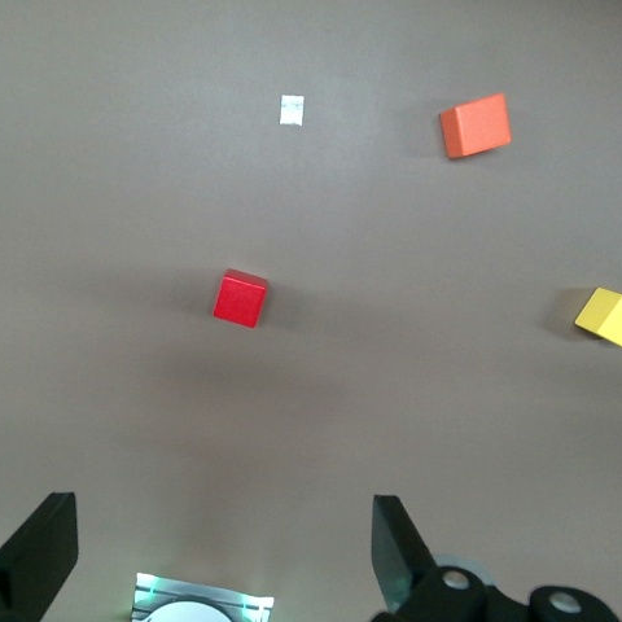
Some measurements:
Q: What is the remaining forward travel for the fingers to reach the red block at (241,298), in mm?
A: 402 mm
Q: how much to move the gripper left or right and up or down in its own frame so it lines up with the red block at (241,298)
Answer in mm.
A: 9 mm left / 47 mm up
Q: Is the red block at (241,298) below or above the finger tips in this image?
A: above
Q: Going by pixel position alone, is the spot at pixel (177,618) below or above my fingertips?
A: below
